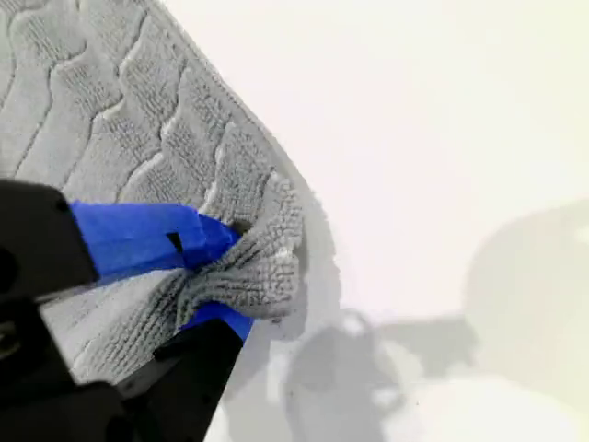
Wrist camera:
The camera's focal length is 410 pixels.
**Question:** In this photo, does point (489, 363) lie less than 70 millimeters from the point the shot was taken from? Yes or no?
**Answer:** No

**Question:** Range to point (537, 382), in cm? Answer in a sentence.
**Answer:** Point (537, 382) lies at roughly 11.7 centimeters from the camera.

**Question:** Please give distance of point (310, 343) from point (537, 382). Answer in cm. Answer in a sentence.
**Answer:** The real-world distance between point (310, 343) and point (537, 382) is approximately 7.0 centimeters.

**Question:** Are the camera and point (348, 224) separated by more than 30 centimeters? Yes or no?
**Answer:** No

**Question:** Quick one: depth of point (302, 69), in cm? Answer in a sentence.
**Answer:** Seen from the camera, point (302, 69) lies at a depth of 13.4 centimeters.

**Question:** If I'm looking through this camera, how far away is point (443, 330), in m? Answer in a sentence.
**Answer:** In this image, the depth of point (443, 330) is roughly 0.128 meters.

